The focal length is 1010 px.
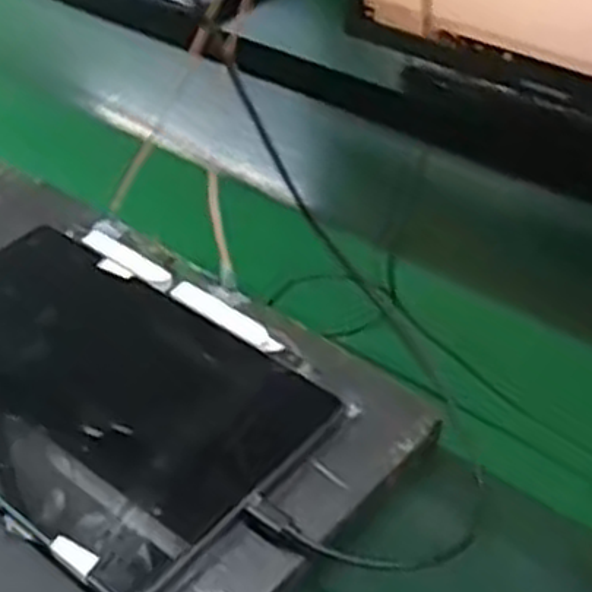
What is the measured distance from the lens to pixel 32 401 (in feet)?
1.795

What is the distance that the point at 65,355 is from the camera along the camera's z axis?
1.879 feet

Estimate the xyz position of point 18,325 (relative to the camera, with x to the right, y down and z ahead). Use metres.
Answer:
(-0.166, 0.018, 0.591)

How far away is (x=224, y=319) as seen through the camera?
1.978ft

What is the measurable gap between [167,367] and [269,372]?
0.058m

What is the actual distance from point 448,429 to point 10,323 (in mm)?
259

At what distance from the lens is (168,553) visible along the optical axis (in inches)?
19.00

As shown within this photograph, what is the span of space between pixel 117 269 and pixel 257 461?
17.3cm

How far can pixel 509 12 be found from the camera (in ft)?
2.557

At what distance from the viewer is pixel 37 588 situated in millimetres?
474

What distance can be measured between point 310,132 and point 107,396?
0.553 meters

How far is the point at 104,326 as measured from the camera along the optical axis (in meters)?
0.589

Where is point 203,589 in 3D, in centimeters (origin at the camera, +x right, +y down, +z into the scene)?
(-4.4, 13.8, 47.8)

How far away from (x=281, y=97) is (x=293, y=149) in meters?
0.055

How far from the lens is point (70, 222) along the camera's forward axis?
26.84 inches

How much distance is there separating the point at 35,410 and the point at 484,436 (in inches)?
9.58

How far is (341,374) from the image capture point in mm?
580

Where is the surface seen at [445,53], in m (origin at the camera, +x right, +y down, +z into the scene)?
(0.120, -0.197, 0.829)
